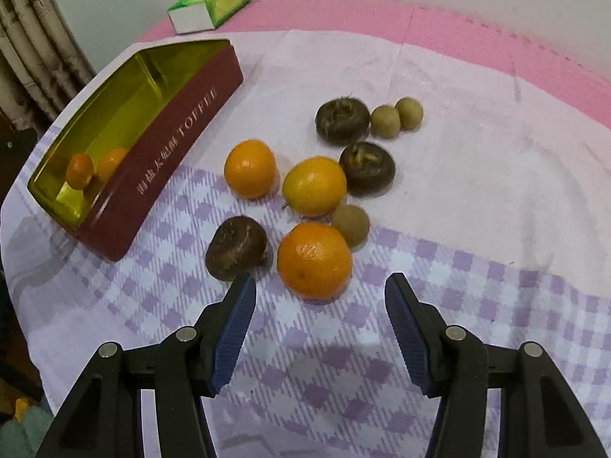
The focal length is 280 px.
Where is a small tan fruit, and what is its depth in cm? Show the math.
Position in the image: (350, 225)
Opposite edges: (338, 207), (366, 240)
Size in the image = √((366 - 338)² + (240 - 207)²) = 43 px
Actual size ≈ 2.6 cm
Distance from the camera = focal length × actual size / size in the image = 280 × 2.6 / 43 = 16.9 cm
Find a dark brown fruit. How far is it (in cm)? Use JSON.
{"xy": [236, 246], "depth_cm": 14.5}
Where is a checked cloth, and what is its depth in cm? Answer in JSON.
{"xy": [481, 285], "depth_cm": 15.0}
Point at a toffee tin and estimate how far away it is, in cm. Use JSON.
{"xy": [170, 151], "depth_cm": 21.0}
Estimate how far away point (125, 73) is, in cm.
27.7
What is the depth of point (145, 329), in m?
0.152
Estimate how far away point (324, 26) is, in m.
0.329
